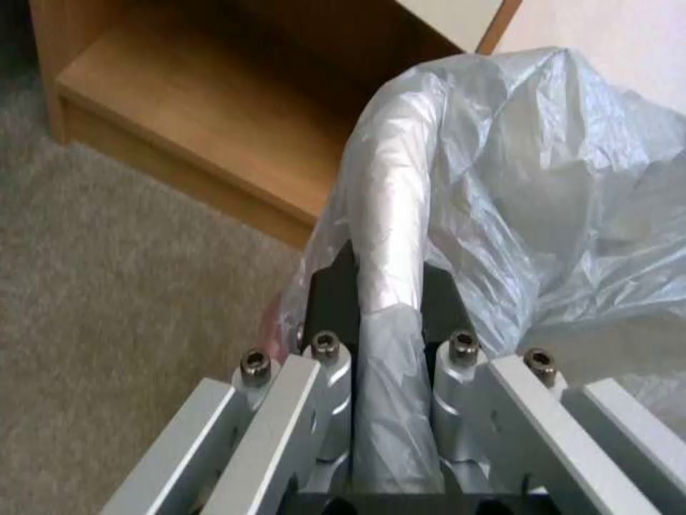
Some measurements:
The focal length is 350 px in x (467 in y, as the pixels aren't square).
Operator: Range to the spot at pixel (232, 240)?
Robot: ~46.4 cm
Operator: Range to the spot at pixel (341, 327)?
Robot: ~10.5 cm
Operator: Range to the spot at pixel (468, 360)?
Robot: ~9.2 cm
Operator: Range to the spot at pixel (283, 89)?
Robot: ~53.2 cm
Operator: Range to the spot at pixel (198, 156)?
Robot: ~41.3 cm
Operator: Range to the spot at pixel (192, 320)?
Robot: ~40.1 cm
